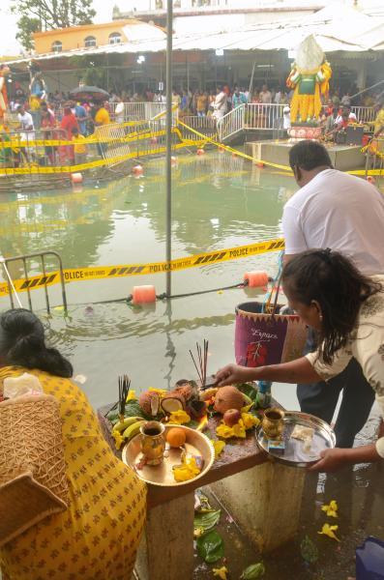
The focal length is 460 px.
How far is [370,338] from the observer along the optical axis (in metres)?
1.85

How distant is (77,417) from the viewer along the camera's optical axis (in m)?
1.90

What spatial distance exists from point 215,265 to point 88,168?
835 cm

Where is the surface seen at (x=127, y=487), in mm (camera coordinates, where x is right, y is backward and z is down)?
(-261, -1859, 798)

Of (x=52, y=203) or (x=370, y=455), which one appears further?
(x=52, y=203)

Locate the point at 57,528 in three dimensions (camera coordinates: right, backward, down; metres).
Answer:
(-0.47, -1.61, 0.83)

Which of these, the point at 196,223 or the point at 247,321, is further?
the point at 196,223

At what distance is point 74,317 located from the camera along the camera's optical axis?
216 inches

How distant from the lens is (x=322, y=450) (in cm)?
229

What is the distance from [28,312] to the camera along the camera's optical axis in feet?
7.22

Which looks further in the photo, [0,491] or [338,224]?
[338,224]

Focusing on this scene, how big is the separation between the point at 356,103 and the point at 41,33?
24.3m

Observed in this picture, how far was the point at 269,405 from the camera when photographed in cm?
266

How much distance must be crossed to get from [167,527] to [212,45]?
20.2 metres

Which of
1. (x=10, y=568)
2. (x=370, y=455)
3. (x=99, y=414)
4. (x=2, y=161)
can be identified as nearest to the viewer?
(x=10, y=568)

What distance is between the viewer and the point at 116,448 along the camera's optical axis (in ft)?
7.63

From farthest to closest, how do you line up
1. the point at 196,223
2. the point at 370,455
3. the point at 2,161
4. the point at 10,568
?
the point at 2,161 > the point at 196,223 > the point at 370,455 > the point at 10,568

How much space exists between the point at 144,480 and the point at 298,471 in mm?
900

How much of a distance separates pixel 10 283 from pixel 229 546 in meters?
3.36

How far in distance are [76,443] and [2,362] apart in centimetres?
59

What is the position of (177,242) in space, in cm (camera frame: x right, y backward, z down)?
(-26, -824, -86)

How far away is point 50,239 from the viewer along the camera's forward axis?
8328mm

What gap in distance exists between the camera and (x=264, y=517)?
2547 millimetres
